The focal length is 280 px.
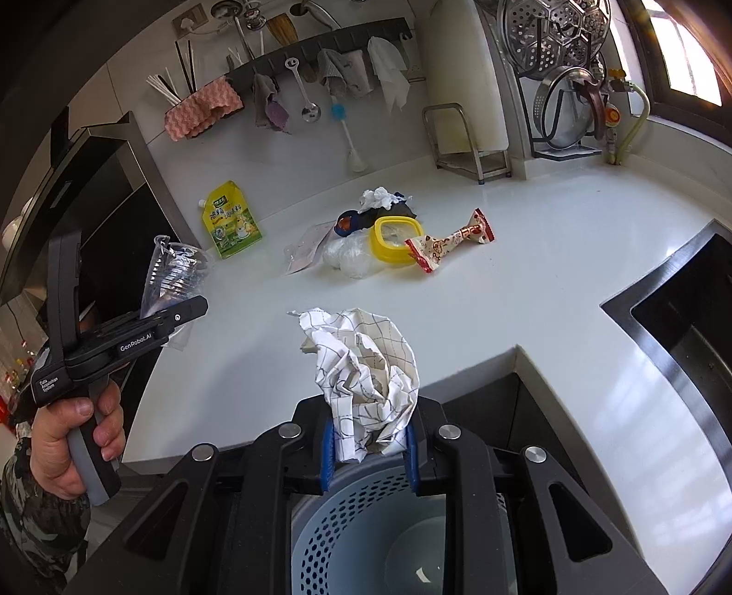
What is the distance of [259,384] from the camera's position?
0.27m

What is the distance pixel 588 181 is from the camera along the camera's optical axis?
38.7 centimetres

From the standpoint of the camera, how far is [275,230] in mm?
685

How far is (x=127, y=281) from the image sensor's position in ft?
1.96

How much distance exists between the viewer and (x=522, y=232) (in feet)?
1.06

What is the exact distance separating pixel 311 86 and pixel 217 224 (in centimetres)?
41.3

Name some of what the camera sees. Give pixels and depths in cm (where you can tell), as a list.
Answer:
- sink (681,330)
- dish rack (544,140): 38.8 cm
- yellow seasoning pouch (231,219): 64.2 cm
- white tissue (378,199): 41.0 cm
- red patterned wrapper (452,240): 30.7 cm
- crumpled checked paper (367,362): 9.7 cm

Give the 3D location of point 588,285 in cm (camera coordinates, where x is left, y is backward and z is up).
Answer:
(-21.8, -21.5, 1.5)

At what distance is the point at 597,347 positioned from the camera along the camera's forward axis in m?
0.17

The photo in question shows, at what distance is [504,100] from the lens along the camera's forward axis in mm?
385

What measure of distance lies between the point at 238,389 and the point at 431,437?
0.26 meters

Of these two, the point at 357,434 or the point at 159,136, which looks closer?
the point at 357,434

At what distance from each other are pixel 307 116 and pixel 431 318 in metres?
0.54

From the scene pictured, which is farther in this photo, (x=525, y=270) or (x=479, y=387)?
(x=525, y=270)

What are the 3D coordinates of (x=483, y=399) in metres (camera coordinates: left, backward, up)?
(-0.113, -0.244, -0.097)

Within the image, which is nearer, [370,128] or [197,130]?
[197,130]

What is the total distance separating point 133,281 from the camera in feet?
1.98

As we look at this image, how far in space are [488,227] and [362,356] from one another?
0.29 metres
